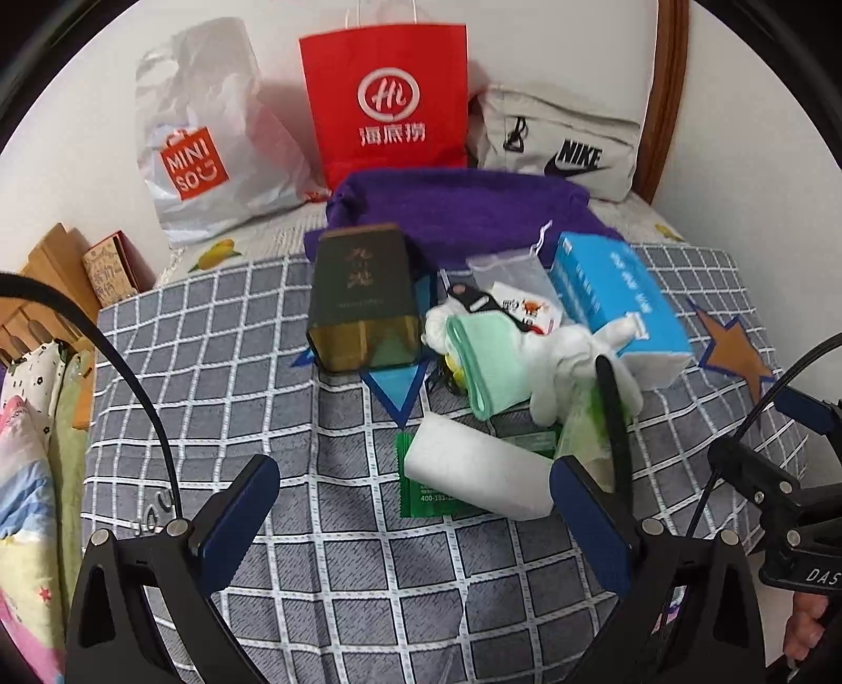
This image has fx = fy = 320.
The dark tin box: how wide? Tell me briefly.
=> Around 7.6 centimetres, I'd say.
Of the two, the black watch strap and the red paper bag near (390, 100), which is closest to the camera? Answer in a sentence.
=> The black watch strap is closest.
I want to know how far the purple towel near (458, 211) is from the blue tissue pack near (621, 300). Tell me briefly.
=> Best guess: 25.9 centimetres.
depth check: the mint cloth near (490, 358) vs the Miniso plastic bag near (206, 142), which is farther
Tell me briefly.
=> Probably the Miniso plastic bag.
